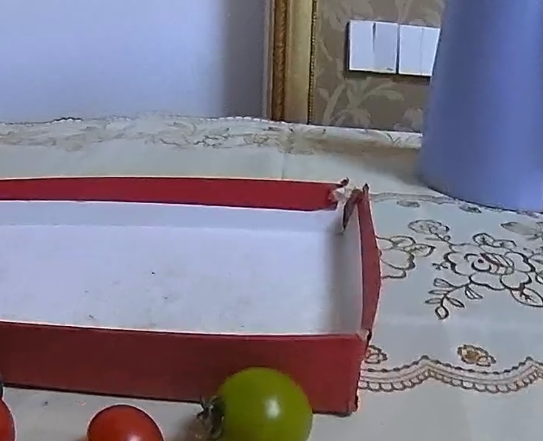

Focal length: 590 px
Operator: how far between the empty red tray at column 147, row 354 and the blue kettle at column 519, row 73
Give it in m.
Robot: 0.383 m
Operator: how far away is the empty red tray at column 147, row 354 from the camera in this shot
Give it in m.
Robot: 0.215 m
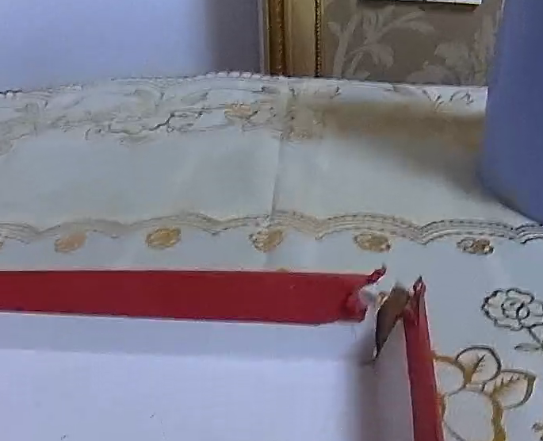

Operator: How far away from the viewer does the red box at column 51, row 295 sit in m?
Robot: 0.213 m
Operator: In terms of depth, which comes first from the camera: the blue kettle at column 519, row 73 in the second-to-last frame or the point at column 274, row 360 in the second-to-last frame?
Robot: the point at column 274, row 360 in the second-to-last frame
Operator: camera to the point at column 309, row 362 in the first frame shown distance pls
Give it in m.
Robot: 0.212 m
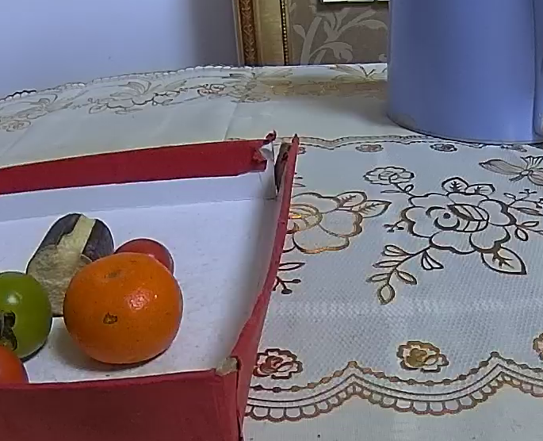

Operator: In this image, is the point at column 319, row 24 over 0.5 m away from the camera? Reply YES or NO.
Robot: YES
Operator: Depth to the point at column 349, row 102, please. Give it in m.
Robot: 0.517 m
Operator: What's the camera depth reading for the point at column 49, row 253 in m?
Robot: 0.233 m
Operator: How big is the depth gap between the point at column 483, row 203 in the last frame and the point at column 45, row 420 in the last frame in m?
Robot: 0.148 m
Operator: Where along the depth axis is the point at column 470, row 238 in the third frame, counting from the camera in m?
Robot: 0.280 m
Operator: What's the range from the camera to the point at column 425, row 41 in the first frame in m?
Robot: 0.989 m
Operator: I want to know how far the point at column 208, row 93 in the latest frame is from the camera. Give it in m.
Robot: 0.581 m
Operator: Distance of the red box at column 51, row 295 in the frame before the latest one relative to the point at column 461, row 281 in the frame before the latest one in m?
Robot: 0.177 m
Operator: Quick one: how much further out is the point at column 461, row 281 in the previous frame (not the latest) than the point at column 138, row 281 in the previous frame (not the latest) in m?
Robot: 0.052 m
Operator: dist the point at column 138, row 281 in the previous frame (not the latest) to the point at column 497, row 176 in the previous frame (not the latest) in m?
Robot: 0.227 m
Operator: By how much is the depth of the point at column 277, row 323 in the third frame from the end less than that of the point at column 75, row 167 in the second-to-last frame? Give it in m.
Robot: 0.109 m
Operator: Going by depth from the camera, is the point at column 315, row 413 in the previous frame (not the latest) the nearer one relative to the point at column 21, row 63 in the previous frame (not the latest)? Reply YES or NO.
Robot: YES
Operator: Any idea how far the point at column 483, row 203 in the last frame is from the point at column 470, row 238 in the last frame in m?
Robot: 0.039 m
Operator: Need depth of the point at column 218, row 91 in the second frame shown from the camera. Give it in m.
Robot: 0.534 m
